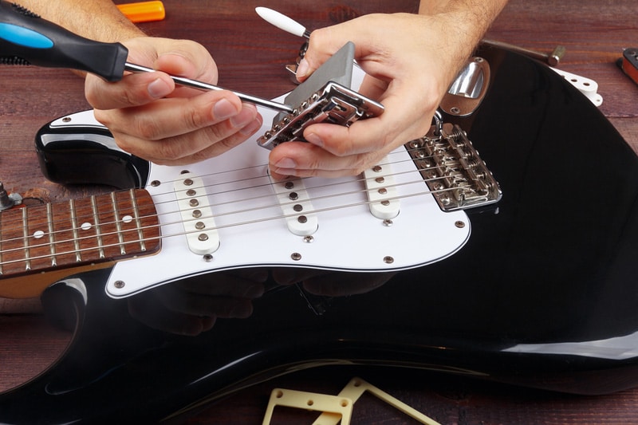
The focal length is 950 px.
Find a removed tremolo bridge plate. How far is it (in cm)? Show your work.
Location: (320, 112)
Opposite edges: (257, 140), (370, 99)
Size in pixels = sqrt((370 - 257)^2 + (140 - 99)^2) = 120 px
True size ≈ 6.6 cm
Depth = focal length * true size / size in pixels = 950 * 6.6 / 120 = 52.2 cm
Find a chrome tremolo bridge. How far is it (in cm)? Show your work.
Location: (453, 169)
Opposite edges: (424, 135), (484, 205)
Size in pixels = sqrt((484 - 424)^2 + (205 - 135)^2) = 92 px
True size ≈ 5.9 cm
Depth = focal length * true size / size in pixels = 950 * 5.9 / 92 = 60.9 cm
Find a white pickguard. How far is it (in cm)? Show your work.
Location: (271, 233)
Opposite edges: (115, 268), (466, 217)
Size in pixels = sqrt((466 - 115)^2 + (268 - 217)^2) = 355 px
True size ≈ 21.4 cm
Depth = focal length * true size / size in pixels = 950 * 21.4 / 355 = 57.3 cm
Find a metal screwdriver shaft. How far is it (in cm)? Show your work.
Location: (212, 88)
Opposite edges: (124, 64), (292, 110)
Size in pixels = sqrt((292 - 124)^2 + (110 - 64)^2) = 174 px
True size ≈ 9.3 cm
Depth = focal length * true size / size in pixels = 950 * 9.3 / 174 = 50.8 cm
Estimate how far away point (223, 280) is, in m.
0.55
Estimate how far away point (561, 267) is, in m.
0.56
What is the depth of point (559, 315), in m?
0.54
